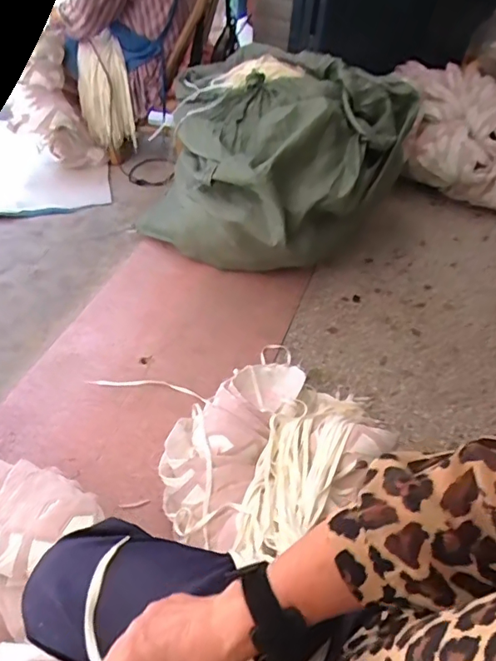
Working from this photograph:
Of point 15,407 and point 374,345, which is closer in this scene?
point 15,407

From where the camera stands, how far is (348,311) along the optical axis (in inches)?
54.21

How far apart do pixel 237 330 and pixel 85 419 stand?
1.402ft

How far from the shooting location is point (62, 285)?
136.4 centimetres

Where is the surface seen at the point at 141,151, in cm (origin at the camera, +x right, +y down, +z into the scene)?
(-39.0, -65.5, 181.8)

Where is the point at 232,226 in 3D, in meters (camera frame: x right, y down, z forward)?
(-0.038, -0.254, 1.222)

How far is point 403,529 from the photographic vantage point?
0.317 meters

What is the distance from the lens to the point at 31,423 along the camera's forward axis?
1.042 meters

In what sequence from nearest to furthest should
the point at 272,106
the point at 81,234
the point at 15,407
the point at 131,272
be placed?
the point at 15,407
the point at 272,106
the point at 131,272
the point at 81,234

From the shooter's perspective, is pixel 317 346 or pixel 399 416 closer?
pixel 399 416

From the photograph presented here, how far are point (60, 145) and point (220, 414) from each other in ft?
4.115

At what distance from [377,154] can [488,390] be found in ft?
2.090

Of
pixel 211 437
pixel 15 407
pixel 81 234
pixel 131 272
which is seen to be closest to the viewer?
pixel 211 437

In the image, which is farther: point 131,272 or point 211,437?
point 131,272

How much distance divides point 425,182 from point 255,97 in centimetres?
80.1

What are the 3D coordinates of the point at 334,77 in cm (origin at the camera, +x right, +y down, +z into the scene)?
(21.3, -62.6, 123.4)

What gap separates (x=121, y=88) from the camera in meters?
1.621

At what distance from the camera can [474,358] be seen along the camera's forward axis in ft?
4.220

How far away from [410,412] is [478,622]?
3.090ft

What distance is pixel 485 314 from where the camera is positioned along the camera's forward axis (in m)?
1.419

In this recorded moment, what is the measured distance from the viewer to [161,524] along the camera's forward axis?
2.983ft

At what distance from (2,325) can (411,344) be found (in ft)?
3.417

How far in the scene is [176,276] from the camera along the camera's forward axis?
1.388 m
